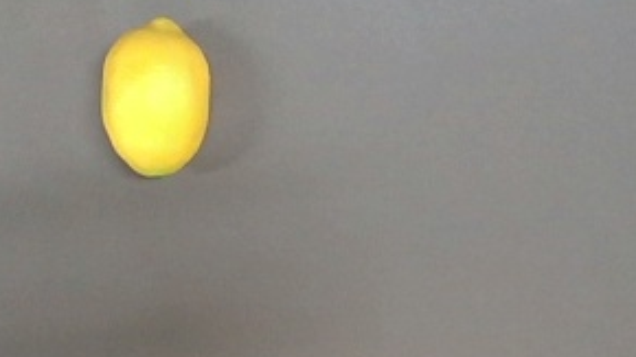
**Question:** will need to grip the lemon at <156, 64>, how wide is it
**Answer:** 60 mm.

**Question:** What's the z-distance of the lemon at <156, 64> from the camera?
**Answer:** 470 mm.

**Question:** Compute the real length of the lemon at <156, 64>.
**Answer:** 90 mm.

